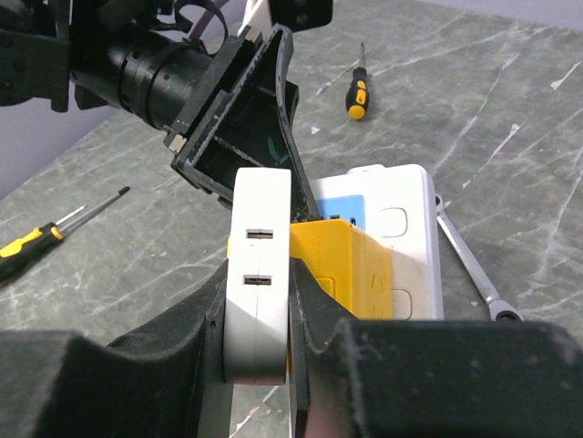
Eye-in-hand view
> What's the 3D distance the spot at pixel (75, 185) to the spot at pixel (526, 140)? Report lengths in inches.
21.5 in.
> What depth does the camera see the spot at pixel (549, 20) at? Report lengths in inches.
18.1 in.
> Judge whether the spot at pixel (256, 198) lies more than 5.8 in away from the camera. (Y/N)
N.
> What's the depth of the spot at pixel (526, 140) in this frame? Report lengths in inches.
14.8 in.
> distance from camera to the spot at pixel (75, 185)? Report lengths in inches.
21.1 in.
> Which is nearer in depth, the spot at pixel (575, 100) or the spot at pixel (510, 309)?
The spot at pixel (510, 309).
